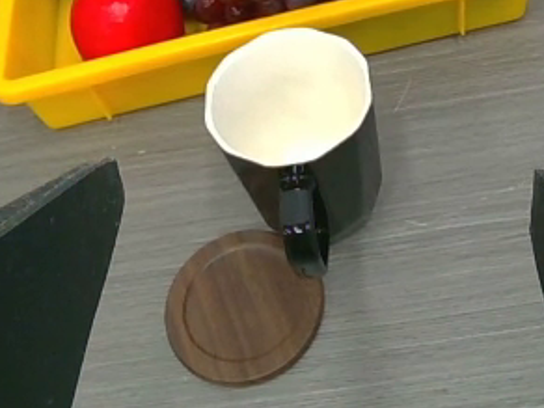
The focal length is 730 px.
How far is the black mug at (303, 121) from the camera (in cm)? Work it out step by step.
Real span ~ 11.4 cm
Opposite edges: (253, 41), (364, 220)
Span in pixels = sqrt((364 - 253)**2 + (220 - 41)**2) = 211 px
Distance from the camera = focal length * real span / span in pixels = 730 * 11.4 / 211 = 39.4 cm
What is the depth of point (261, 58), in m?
0.377
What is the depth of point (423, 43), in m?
0.510
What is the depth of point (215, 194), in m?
0.458
